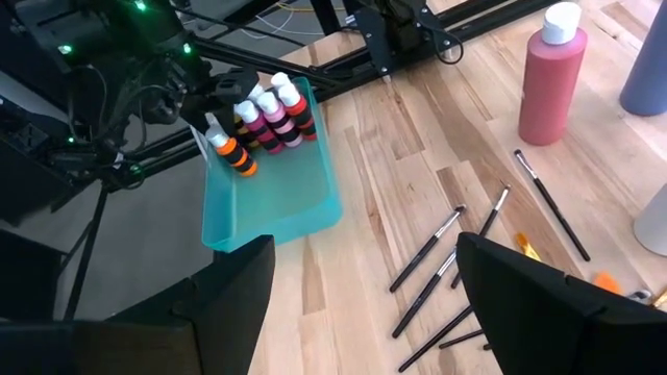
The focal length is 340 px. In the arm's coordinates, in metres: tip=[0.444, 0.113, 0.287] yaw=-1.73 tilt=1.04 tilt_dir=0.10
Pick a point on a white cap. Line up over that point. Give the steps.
White cap: at (559, 22)
Going straight down, the gripper lands at: (473, 367)
Gap right in the picture ≈ 0.147 m
Gap up in the picture ≈ 0.246 m
Picture right, in the arm's axes = (cos(yaw), sin(yaw)) = (cos(-1.73), sin(-1.73)) = (-0.159, -0.987)
Picture up, in the arm's axes = (-sin(yaw), cos(yaw)) = (0.987, -0.159)
Move = gap right · picture right + gap up · picture up = 0.147 · (-0.159, -0.987) + 0.246 · (0.987, -0.159) = (0.219, -0.184) m
Target = tip + move = (0.444, 0.113) + (0.219, -0.184) = (0.663, -0.071) m
Length of the move = √(0.219² + (-0.184)²) = 0.286 m
Lined up already (within 0.02 m)? 0.286 ≥ 0.02, so no
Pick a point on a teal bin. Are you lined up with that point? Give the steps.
Teal bin: at (281, 202)
Going straight down, the gripper lands at: (473, 367)
Gap right in the picture ≈ -0.226 m
Gap up in the picture ≈ 0.236 m
Picture right, in the arm's axes = (cos(yaw), sin(yaw)) = (cos(-1.73), sin(-1.73)) = (-0.159, -0.987)
Picture up, in the arm's axes = (-sin(yaw), cos(yaw)) = (0.987, -0.159)
Move = gap right · picture right + gap up · picture up = -0.226 · (-0.159, -0.987) + 0.236 · (0.987, -0.159) = (0.269, 0.186) m
Target = tip + move = (0.444, 0.113) + (0.269, 0.186) = (0.713, 0.299) m
Length of the move = √(0.269² + 0.186²) = 0.327 m
Lined up (within 0.02 m)? 0.327 ≥ 0.02, so no
